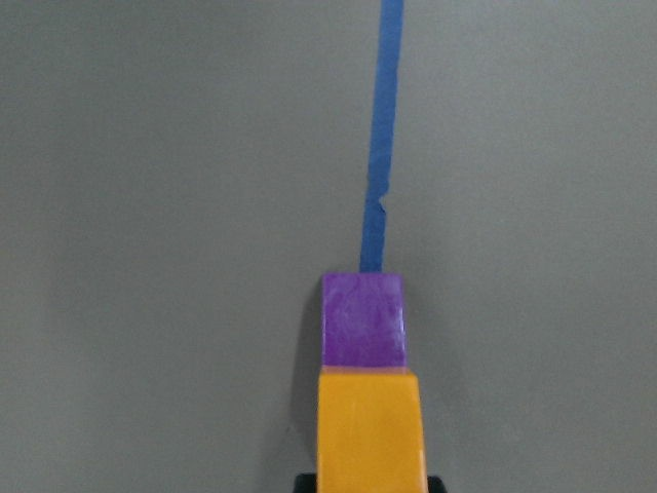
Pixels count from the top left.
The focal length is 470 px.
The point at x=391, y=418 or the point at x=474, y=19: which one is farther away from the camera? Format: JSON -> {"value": "point at x=474, y=19"}
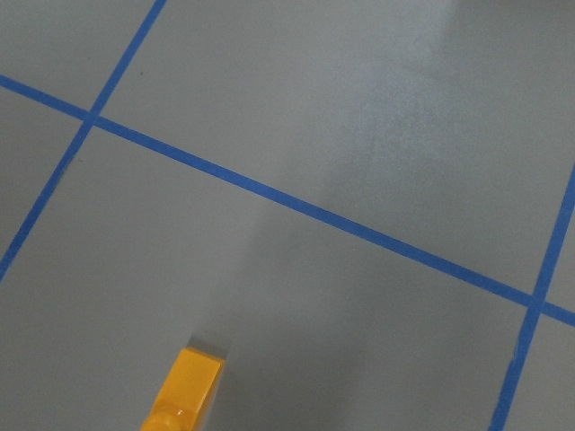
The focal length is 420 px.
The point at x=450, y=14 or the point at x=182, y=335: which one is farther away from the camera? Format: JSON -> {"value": "point at x=450, y=14"}
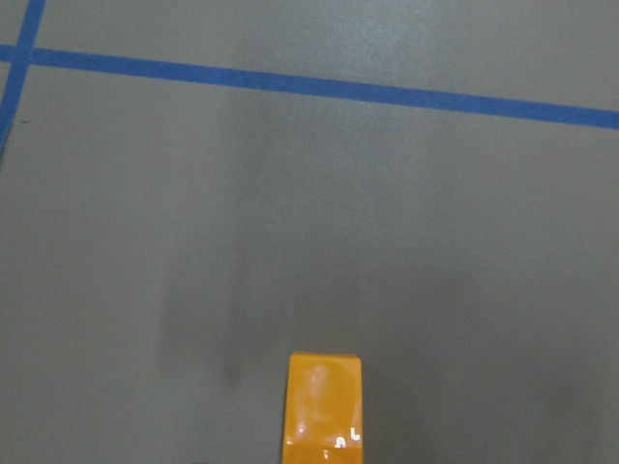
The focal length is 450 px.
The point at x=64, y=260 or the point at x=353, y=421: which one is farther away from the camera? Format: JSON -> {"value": "point at x=64, y=260"}
